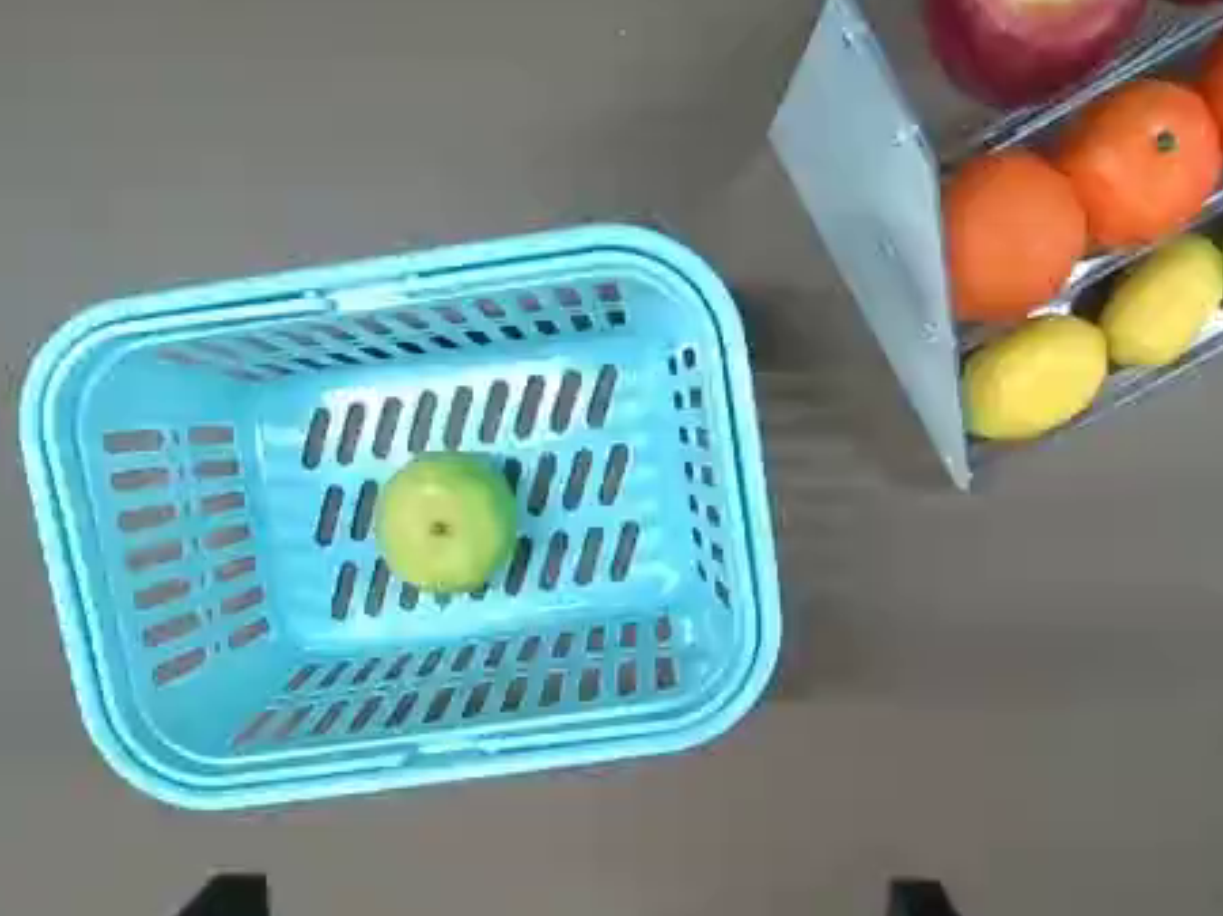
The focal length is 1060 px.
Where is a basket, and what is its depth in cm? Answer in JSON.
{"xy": [120, 615], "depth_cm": 49.4}
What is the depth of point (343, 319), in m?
0.486
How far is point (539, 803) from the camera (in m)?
0.661
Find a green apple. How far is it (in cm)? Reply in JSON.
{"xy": [447, 525], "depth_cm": 57.7}
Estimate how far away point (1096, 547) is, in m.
0.635
